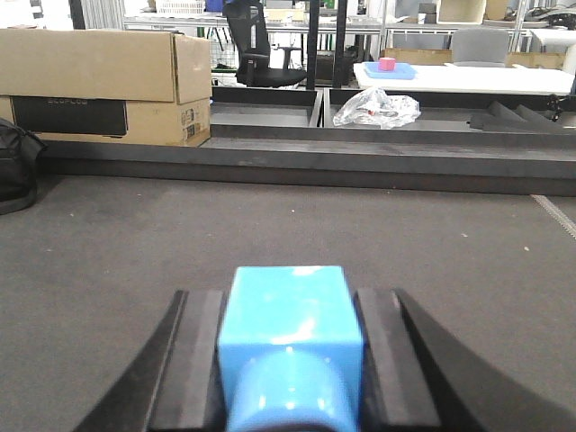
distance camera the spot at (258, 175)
35.7 inches

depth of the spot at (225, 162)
35.2 inches

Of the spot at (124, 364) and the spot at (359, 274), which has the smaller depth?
The spot at (124, 364)

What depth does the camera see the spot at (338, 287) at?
4.1 inches

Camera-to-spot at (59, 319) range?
21.8 inches

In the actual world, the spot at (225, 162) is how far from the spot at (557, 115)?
50.7 inches

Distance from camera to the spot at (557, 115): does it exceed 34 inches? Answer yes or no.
Yes

